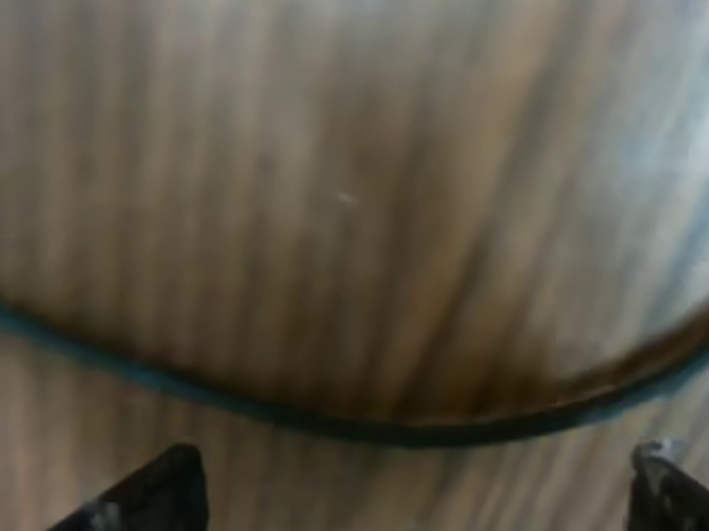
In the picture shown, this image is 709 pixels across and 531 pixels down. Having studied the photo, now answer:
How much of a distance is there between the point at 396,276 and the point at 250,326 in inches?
1.09

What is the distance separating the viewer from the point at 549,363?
0.112 m

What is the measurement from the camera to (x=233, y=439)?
0.129 meters

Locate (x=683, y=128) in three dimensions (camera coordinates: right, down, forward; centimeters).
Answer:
(4.9, -2.1, 9.5)

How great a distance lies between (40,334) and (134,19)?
2.36 inches

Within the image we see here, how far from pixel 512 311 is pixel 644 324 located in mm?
22

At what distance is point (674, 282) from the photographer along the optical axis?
0.103 metres

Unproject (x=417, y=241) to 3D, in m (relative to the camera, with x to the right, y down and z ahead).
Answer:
(0.011, -0.004, 0.109)

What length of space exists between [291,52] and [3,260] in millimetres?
65

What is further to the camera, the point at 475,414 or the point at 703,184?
the point at 475,414

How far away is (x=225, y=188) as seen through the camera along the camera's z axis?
0.112 m

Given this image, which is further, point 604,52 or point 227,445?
point 227,445

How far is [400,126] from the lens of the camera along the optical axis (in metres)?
0.103

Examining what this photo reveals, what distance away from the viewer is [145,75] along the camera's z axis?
10.8 cm

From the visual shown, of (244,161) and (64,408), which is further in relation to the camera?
(64,408)

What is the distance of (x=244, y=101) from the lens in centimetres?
10.7

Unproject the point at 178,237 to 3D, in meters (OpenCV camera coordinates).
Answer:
(-0.029, -0.005, 0.117)

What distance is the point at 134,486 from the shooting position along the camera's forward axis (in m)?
0.082

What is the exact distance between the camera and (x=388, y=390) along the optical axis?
0.391 ft

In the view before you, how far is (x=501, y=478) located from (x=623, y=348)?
0.109ft
